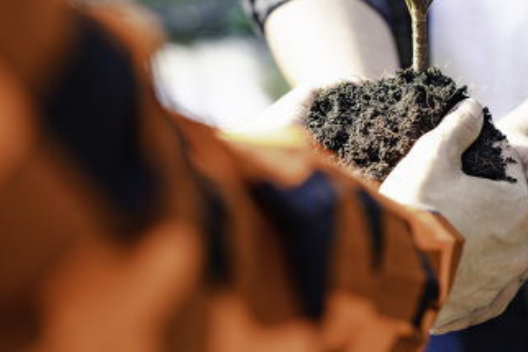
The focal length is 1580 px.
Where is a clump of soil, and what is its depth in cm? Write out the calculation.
Pixel: (397, 123)
Edges: (309, 110), (504, 136)
Apparent size = √((504 − 309)² + (136 − 110)²) = 197 px
Actual size ≈ 13.5 cm
Distance = focal length × actual size / apparent size = 1580 × 13.5 / 197 = 108.3 cm
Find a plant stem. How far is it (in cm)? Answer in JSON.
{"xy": [418, 2], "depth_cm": 111.5}
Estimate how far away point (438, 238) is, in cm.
88.9
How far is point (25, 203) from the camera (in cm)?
69.3
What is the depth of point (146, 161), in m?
0.732
